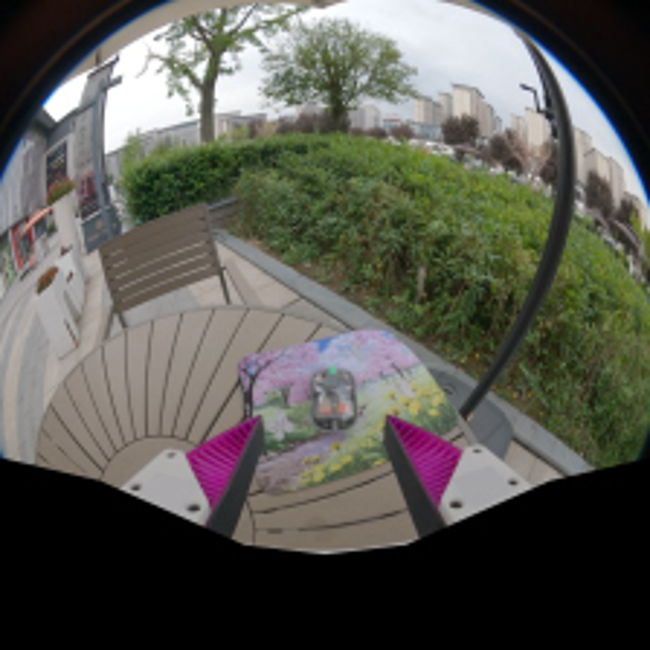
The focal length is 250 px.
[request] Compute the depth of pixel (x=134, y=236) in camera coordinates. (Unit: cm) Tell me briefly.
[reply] Pixel (x=134, y=236) appears at a camera distance of 71.1 centimeters.
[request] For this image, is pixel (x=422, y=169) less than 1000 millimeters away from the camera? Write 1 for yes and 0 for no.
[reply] 0
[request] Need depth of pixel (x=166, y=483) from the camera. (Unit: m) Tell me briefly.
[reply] Pixel (x=166, y=483) lies at roughly 0.066 meters from the camera.
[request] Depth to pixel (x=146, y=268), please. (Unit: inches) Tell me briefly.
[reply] Pixel (x=146, y=268) sits 30.3 inches from the camera.
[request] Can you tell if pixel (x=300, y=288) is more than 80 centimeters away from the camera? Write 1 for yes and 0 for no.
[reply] 1
